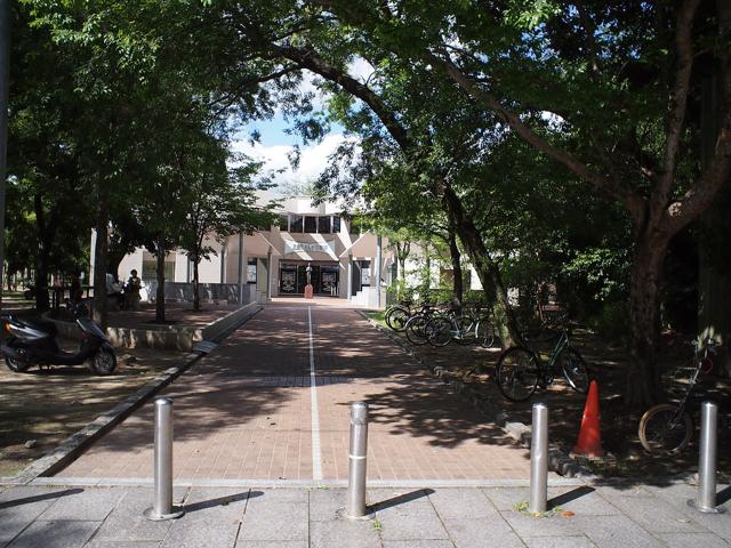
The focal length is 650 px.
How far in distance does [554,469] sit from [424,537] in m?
2.34

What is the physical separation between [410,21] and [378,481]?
15.9 feet

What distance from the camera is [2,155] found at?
6.01m

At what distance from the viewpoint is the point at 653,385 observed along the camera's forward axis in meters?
8.20

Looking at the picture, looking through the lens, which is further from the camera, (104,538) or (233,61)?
(233,61)

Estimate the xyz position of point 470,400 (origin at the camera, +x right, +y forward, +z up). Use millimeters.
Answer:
(1572, 9812, -1898)

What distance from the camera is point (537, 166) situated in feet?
38.8

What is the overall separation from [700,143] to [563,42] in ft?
16.4

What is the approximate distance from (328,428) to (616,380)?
5951 mm

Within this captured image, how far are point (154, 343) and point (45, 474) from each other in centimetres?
910

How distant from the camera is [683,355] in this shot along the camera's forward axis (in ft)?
49.1

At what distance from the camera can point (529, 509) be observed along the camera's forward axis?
5.00 m

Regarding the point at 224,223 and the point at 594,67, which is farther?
the point at 224,223

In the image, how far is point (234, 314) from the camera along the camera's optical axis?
893 inches

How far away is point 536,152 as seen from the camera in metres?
12.3

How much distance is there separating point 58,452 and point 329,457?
257cm

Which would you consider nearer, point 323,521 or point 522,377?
point 323,521

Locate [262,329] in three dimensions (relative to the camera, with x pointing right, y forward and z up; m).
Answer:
(-3.37, 21.30, -1.81)

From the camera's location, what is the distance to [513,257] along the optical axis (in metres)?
21.7

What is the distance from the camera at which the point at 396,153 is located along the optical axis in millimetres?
15016

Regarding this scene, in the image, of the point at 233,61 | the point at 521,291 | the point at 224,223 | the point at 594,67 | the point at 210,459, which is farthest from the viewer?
the point at 224,223

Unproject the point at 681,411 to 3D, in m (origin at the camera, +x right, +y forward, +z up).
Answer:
(3.29, 6.80, -1.44)

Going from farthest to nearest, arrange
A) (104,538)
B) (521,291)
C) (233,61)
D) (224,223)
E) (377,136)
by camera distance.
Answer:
(224,223) > (521,291) > (377,136) > (233,61) > (104,538)
